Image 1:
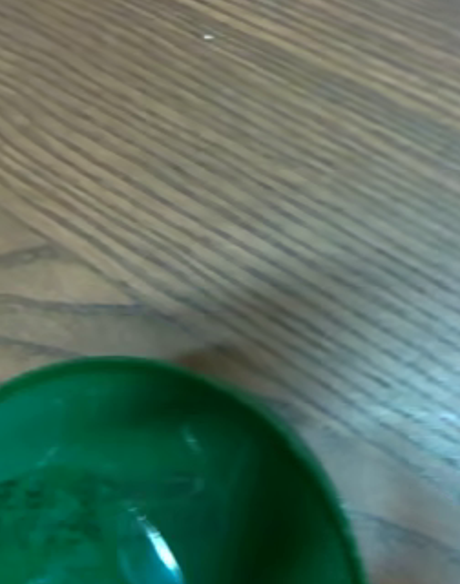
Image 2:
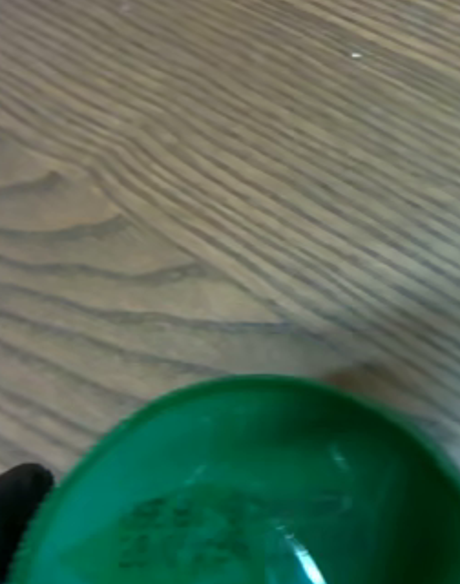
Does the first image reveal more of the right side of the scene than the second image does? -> Yes
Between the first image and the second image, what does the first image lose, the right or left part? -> Left
